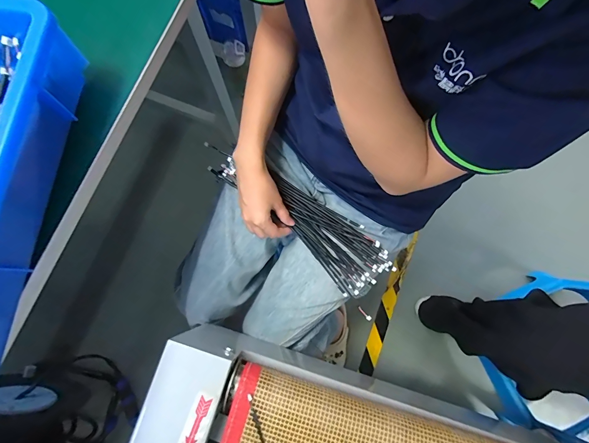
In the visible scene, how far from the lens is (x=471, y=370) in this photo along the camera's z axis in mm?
934

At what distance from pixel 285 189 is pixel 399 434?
362 millimetres

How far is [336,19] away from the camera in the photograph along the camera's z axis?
179mm

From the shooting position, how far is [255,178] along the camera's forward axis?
0.432 metres

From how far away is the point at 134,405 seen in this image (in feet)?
2.945

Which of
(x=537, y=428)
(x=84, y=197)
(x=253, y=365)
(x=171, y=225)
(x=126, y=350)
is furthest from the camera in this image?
(x=171, y=225)

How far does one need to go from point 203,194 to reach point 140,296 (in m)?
0.393

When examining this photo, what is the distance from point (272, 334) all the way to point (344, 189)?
0.937ft

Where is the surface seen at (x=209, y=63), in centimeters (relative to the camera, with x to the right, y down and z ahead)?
(-19.9, -36.7, 73.9)

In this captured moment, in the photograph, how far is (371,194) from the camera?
47.3 centimetres

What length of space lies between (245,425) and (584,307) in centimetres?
52.5

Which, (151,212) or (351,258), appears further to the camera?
(151,212)

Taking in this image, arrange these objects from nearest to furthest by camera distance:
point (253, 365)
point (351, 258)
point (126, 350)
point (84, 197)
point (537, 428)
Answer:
point (84, 197) < point (253, 365) < point (351, 258) < point (537, 428) < point (126, 350)

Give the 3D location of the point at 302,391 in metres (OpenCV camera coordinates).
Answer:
(0.010, 0.221, 0.413)

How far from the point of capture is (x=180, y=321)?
1053 millimetres

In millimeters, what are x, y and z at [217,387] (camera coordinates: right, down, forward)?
(-93, 202, 385)

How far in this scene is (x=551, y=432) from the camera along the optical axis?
2.557ft

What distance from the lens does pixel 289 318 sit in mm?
542

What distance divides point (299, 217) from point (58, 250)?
1.002ft

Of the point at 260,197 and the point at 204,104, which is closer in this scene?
the point at 260,197

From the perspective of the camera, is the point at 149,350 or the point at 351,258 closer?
the point at 351,258

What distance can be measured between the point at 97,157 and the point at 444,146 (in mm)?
333

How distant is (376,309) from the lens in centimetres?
99.0
